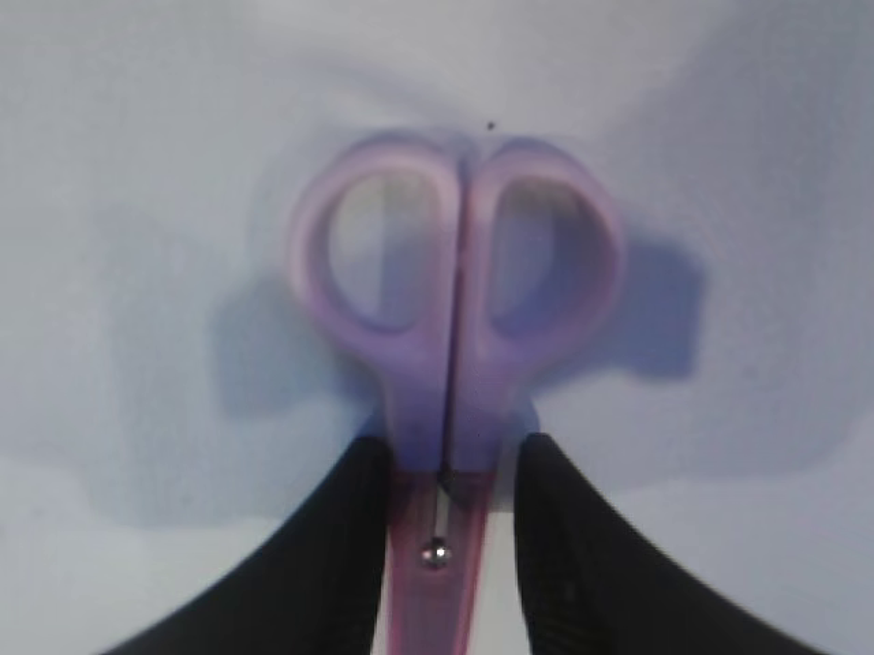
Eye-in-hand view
How much up-down offset separates the purple scissors from the TCP's approach line in the tool frame?
A: up by 0.02 meters B: down by 0.02 meters
Answer: A: up by 0.02 meters
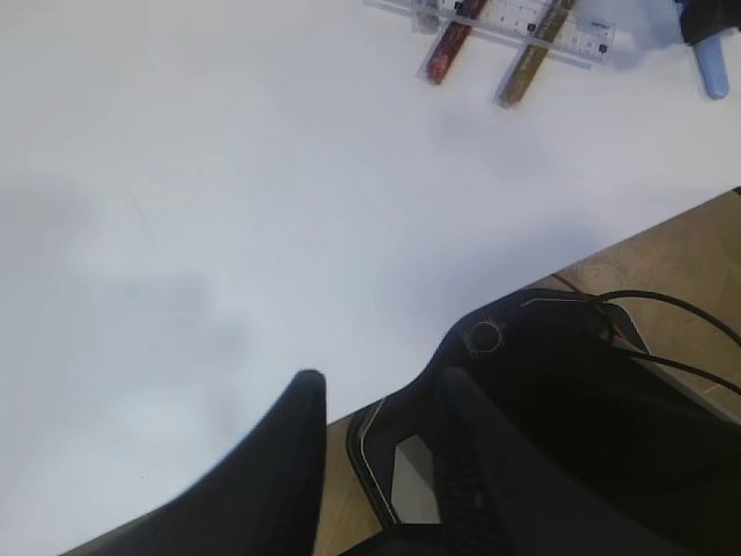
How much up-down offset separates the ruler at pixel (x=585, y=37) from the TCP's approach line in the tool frame?
A: down by 0.07 meters B: up by 0.07 meters
Answer: B: up by 0.07 meters
